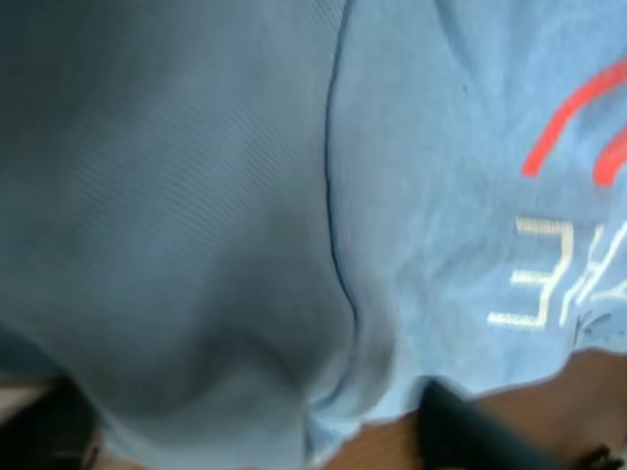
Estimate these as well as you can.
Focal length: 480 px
Q1. Say the depth of the point at 347,171. Report lengths in mm. Format: JSON
A1. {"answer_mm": 96}

Q2. The point at 250,196: less than 40mm from camera? Format: JSON
A2. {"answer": false}

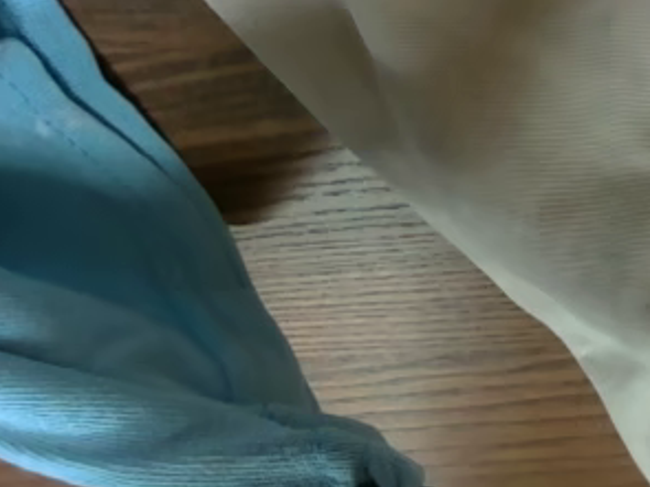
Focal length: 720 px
Q3. Say the depth of the point at 466,267. Report lengths in mm. Format: JSON
A3. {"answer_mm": 164}

Q4. The point at 258,164: less than 400mm from camera? Format: JSON
A4. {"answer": true}

